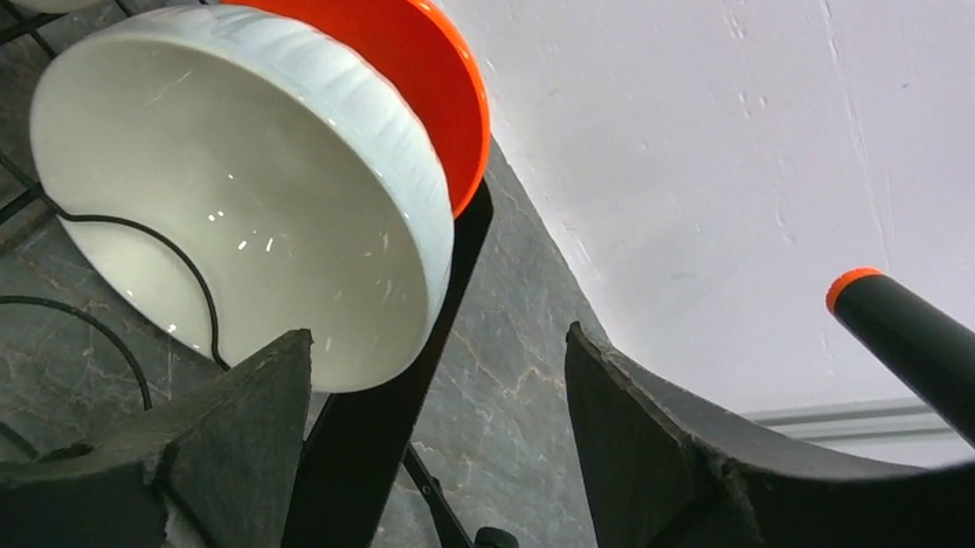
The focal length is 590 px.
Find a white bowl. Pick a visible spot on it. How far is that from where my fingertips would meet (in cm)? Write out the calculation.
Where the fingertips would meet: pixel (437, 341), depth ≈ 15.0 cm
White bowl: pixel (222, 132), depth ≈ 16.8 cm
Forward = object depth - fingertip depth = 16.8 - 15.0 = 1.8 cm
Right of the fingertips ≈ -6.1 cm
Down from the fingertips ≈ -5.7 cm
Distance = √(forward² + right² + down²) = √(1.8² + (-6.1)² + (-5.7)²) = 8.5 cm
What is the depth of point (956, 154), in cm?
41.2
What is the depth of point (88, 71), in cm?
14.2
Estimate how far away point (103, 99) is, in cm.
15.2
